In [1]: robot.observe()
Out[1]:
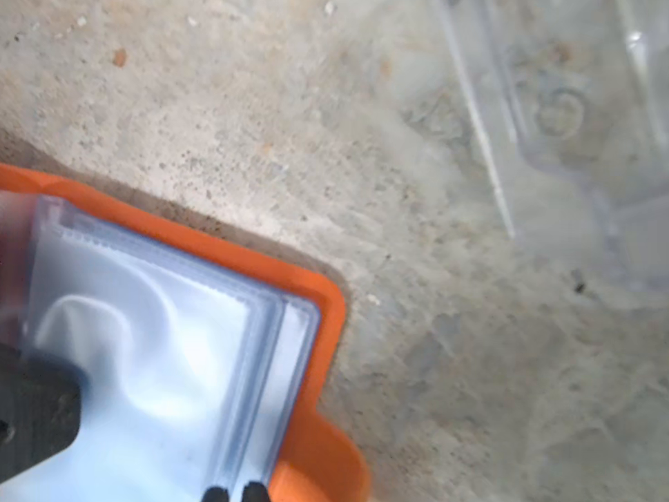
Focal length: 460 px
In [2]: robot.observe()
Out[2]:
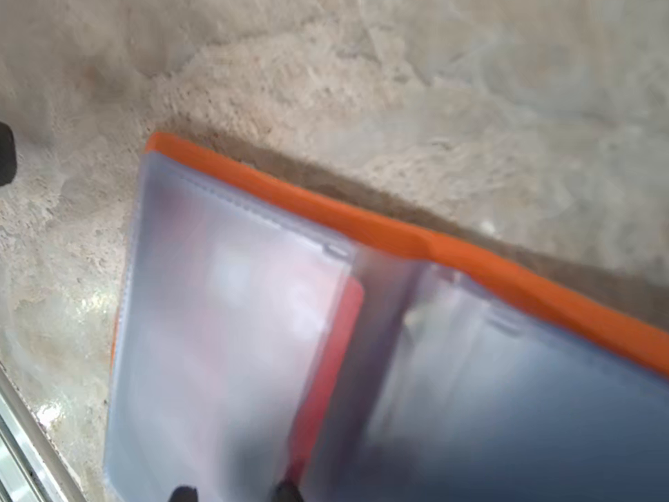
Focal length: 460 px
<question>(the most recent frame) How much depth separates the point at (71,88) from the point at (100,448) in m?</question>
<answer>0.024</answer>
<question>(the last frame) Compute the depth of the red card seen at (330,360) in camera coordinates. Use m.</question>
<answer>0.088</answer>
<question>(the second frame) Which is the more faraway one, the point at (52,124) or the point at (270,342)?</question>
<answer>point at (52,124)</answer>
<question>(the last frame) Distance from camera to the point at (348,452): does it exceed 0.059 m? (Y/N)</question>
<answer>Y</answer>
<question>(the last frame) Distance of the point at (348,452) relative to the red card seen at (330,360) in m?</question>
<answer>0.019</answer>
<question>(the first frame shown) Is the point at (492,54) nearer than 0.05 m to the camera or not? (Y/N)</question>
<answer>N</answer>
